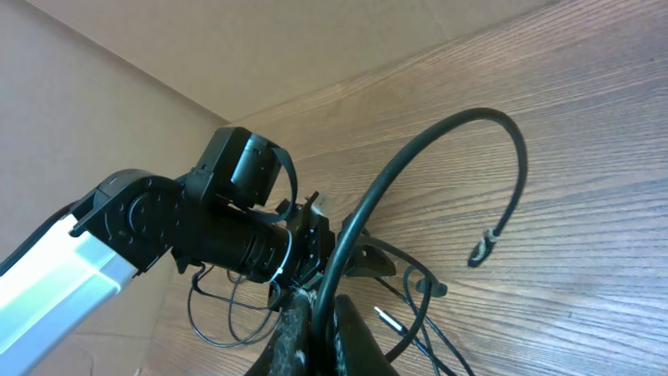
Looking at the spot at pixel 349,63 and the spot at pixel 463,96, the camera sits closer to the spot at pixel 463,96.
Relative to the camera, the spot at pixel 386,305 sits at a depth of 0.452 m.
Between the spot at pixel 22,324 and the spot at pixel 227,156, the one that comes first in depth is the spot at pixel 22,324.
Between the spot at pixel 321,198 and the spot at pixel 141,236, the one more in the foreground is the spot at pixel 141,236.
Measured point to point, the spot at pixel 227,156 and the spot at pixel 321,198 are 0.147 m apart.
